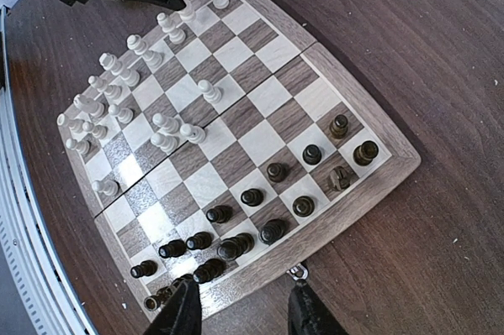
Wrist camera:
(1) hmm, the board at (x=286, y=87)... left of my hand or right?
A. left
B. right
Solution: B.
(2) In the approach direction, what's the distance between the fingertips and the board at (x=286, y=87)?
A. 7.2 inches
B. 10.2 inches
Solution: A.
(3) For the board at (x=286, y=87), give the up-or-down offset from the gripper's boresight in the wrist image.
A. up 1.2 inches
B. down 1.2 inches
Solution: A.
